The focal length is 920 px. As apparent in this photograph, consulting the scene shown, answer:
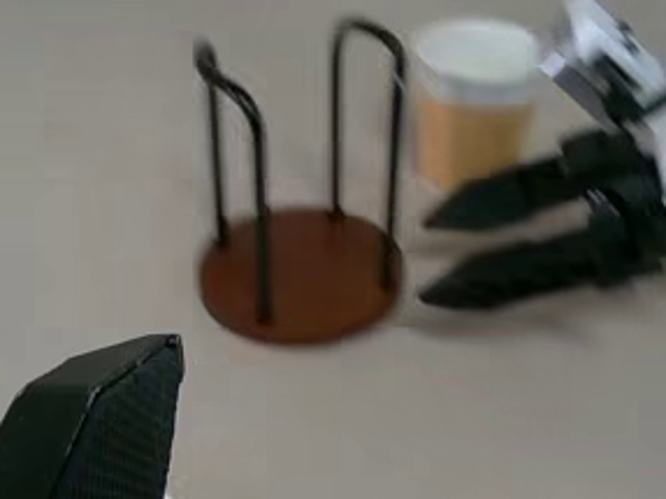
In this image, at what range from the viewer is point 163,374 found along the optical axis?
0.332ft

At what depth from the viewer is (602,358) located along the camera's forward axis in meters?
0.39

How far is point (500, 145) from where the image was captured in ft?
1.50

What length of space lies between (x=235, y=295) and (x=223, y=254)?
0.03 m

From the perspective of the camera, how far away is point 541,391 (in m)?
0.37

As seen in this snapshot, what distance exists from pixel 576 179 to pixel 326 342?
127 mm

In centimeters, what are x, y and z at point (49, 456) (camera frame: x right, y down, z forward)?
(-2.2, 1.6, 7.1)

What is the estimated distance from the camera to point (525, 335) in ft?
1.30

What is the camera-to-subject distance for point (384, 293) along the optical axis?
1.372 feet

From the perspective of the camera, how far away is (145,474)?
9.1 cm

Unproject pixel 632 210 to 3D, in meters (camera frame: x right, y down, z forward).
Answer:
(0.120, -0.016, 0.368)

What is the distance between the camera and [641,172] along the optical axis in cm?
36.9

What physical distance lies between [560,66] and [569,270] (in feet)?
0.28

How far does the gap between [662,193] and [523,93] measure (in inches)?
3.87

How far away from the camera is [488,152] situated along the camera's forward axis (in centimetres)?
45.8

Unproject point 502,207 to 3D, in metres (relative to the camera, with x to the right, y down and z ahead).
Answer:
(0.075, -0.018, 0.408)
